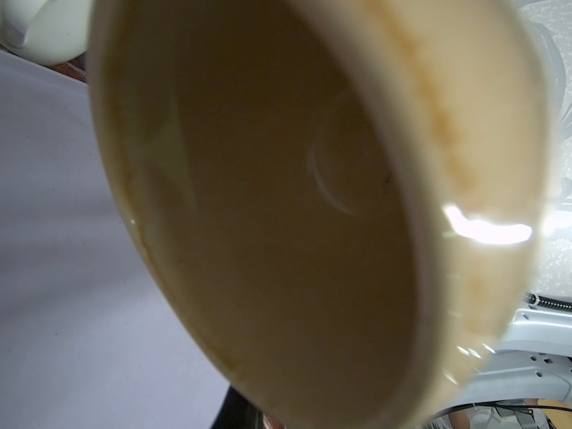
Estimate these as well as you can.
TCP move to the handle at (12, 31) (L/R, U/D, F/B) - left 22.0 centimetres / up 12.3 centimetres / forward 17.4 centimetres
